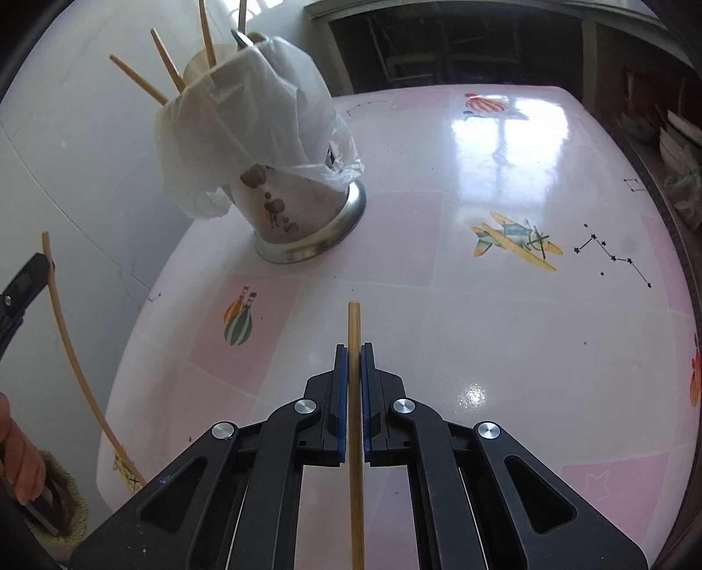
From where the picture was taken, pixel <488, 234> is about 18.2 centimeters away.
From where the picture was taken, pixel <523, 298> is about 14.9 centimeters away.
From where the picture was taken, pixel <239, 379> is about 18.1 centimeters away.
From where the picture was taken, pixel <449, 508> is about 4.1 centimeters away.
